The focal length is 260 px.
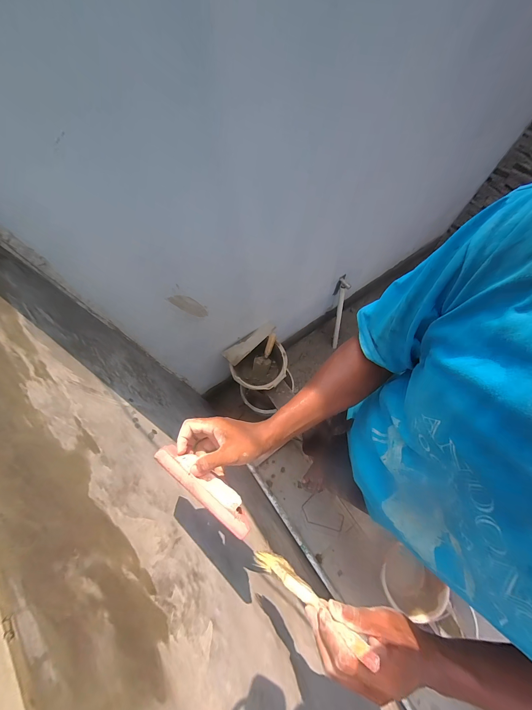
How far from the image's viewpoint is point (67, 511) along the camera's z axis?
239mm

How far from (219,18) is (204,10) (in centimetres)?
2.1

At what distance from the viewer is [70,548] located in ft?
0.720

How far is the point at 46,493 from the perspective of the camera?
0.753 feet

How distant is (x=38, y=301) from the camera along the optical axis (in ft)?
1.464

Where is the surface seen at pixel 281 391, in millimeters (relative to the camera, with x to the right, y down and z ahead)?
(82, 194, 1393)

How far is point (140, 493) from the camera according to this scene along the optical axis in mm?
368

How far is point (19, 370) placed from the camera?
299mm

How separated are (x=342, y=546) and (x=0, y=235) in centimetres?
186.7

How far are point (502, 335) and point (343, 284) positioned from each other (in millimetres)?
1360

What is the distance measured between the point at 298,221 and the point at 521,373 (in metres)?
0.728

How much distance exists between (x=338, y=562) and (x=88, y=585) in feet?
5.382

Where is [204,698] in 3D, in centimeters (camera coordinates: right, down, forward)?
(-5.8, 32.8, 24.9)

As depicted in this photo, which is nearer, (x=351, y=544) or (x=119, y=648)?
(x=119, y=648)

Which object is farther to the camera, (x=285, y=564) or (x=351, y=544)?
(x=351, y=544)

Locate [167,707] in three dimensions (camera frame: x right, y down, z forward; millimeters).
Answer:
(-79, 284, 210)

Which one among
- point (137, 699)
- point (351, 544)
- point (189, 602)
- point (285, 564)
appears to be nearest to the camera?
point (137, 699)

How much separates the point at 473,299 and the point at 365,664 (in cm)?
35.8

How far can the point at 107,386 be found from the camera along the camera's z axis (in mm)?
482

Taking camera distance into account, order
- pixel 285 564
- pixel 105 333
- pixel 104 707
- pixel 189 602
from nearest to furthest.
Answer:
pixel 104 707 < pixel 189 602 < pixel 285 564 < pixel 105 333

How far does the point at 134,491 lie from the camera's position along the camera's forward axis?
1.178ft

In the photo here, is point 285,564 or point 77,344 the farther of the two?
point 77,344

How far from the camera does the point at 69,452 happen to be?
289mm
